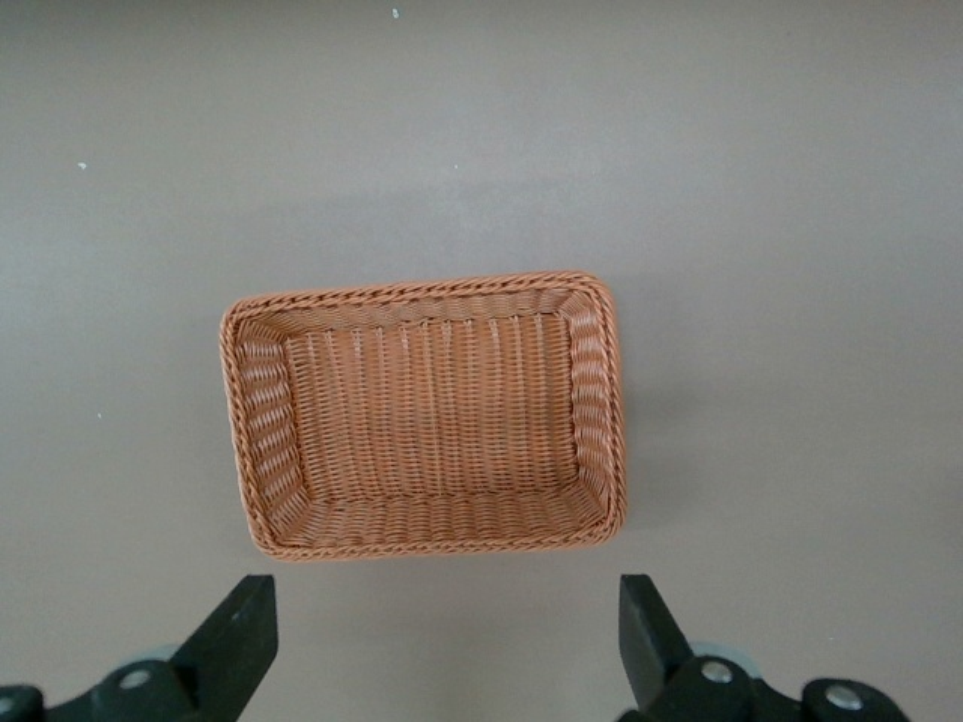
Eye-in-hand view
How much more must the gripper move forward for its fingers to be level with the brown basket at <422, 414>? about 15.8 inches
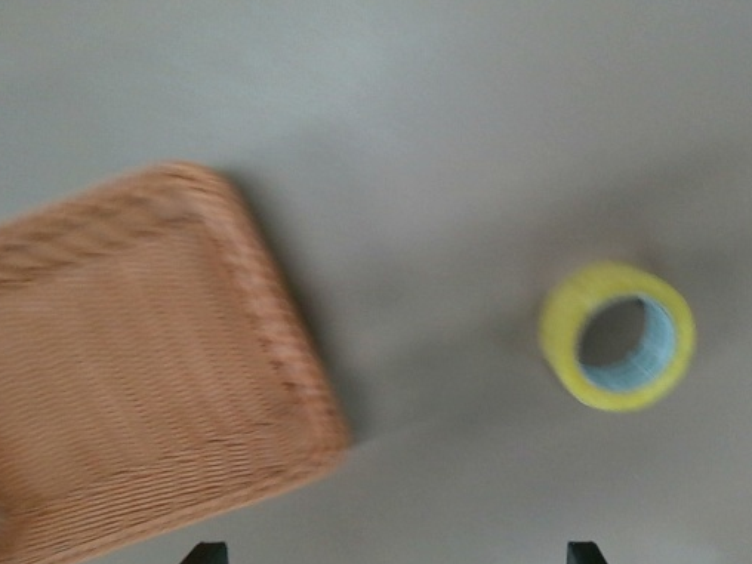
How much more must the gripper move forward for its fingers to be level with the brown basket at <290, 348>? about 9.0 inches
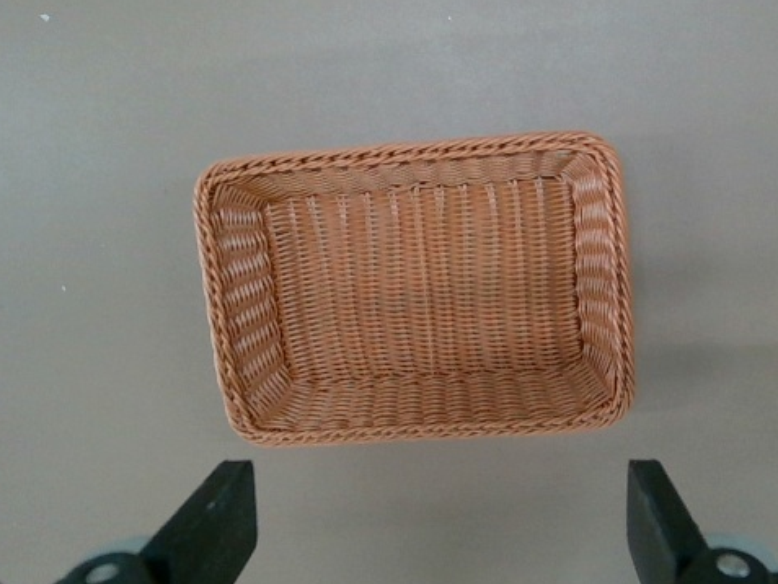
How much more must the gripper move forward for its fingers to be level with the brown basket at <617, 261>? about 13.1 inches
